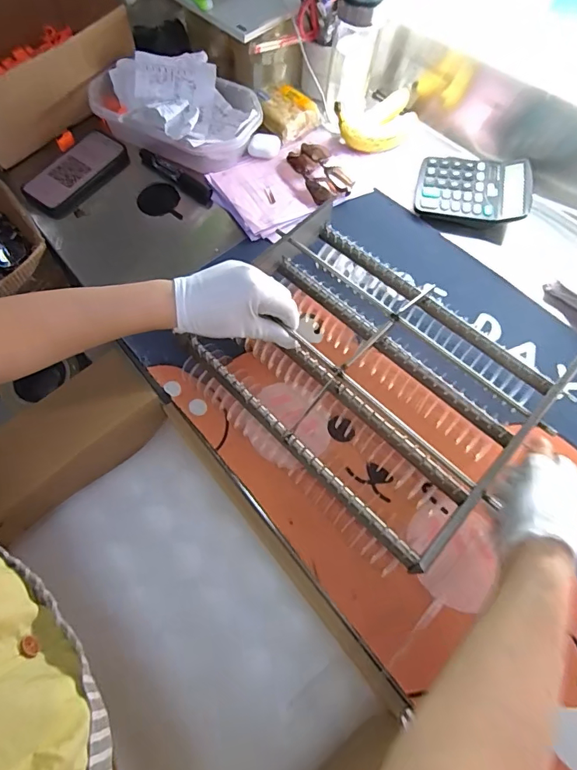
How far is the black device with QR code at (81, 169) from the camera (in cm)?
69.8
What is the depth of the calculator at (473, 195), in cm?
64.1
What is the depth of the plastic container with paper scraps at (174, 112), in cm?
70.1
